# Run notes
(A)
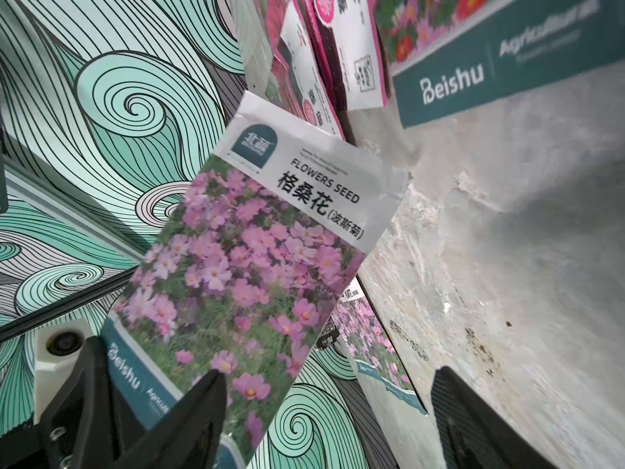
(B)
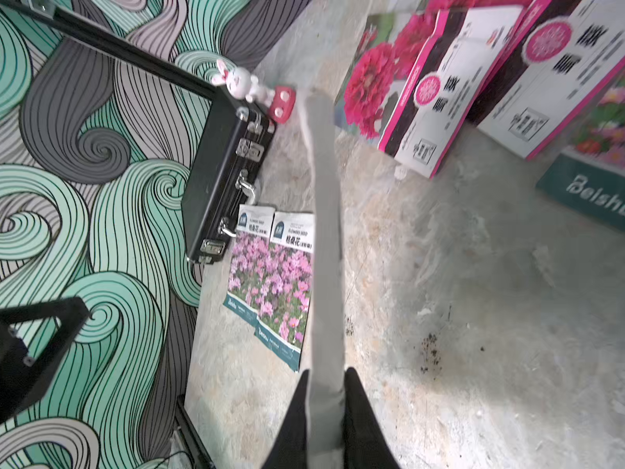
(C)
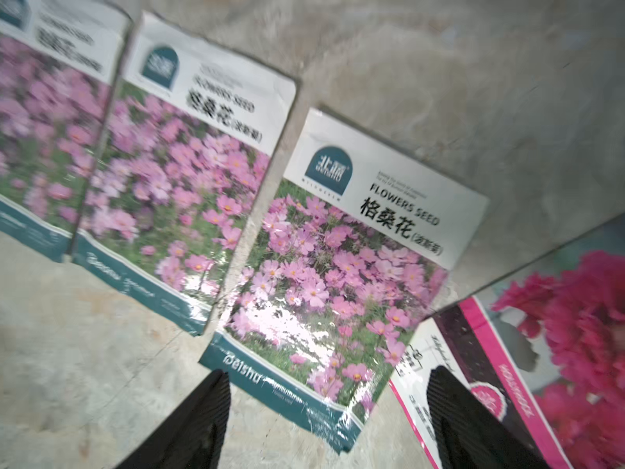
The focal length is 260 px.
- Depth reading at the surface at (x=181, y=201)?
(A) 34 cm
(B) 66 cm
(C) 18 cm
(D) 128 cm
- C
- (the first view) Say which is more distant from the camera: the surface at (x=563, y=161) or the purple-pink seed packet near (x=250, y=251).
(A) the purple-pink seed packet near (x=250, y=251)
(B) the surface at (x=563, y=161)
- A
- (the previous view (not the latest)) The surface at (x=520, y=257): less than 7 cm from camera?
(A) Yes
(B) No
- B
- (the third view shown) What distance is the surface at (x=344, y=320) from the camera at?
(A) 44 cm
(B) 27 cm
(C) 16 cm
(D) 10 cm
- C
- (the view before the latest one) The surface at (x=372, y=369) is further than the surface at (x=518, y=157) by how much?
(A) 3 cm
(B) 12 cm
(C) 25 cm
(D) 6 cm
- D
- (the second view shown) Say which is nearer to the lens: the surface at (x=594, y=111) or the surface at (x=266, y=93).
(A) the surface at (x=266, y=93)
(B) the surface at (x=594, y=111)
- B
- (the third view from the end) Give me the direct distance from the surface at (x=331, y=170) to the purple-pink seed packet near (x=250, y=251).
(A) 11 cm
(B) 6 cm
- B
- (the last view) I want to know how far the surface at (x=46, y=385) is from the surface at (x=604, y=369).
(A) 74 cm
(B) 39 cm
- B
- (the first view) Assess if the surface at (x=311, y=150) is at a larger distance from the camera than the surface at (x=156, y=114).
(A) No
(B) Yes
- A
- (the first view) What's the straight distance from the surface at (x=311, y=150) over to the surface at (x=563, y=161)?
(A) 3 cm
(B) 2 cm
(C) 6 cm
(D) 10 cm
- D
